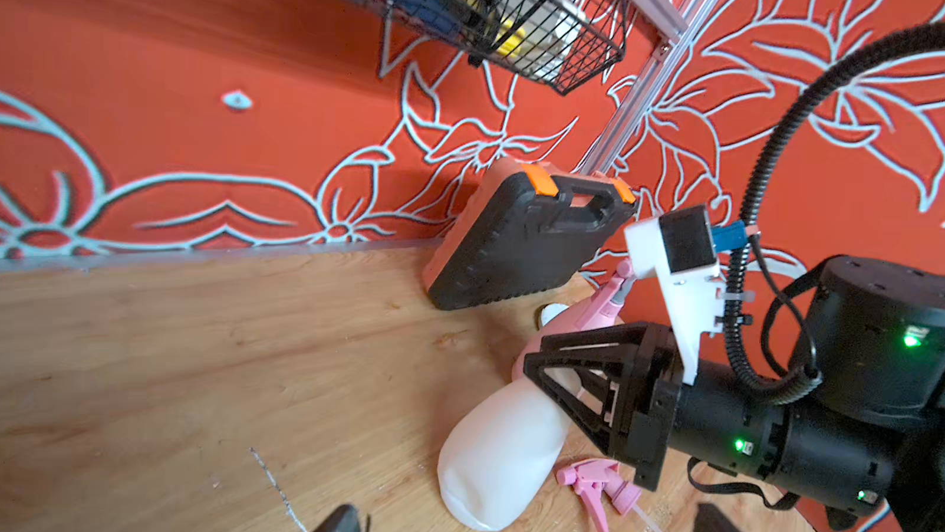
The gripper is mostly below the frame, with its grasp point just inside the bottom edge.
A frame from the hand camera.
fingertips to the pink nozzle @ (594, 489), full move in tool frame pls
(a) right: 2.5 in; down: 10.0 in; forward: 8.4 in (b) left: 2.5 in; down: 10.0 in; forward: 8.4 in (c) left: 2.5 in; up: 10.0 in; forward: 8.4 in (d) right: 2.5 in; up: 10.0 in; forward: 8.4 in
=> (a) right: 2.5 in; down: 10.0 in; forward: 8.4 in
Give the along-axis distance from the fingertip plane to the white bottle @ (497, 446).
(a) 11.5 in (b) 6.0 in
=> (b) 6.0 in
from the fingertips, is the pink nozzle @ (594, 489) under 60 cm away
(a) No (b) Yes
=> (b) Yes
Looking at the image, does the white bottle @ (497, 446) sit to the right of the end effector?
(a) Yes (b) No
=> (b) No
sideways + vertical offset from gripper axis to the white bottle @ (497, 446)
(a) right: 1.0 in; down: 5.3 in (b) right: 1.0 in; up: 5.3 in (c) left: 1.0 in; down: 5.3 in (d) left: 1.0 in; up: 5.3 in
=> (c) left: 1.0 in; down: 5.3 in
